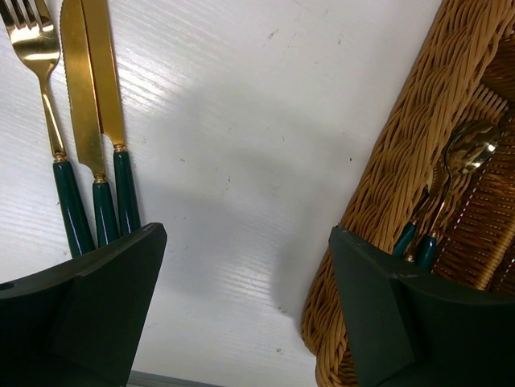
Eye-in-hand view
For someone standing in front of the camera and facing it, is the dark green handle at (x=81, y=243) to their right or left?
1) right 2) left
1) right
On which side should I place a label so it stays clear of the dark green handle, right or left?
1) right 2) left
1) right
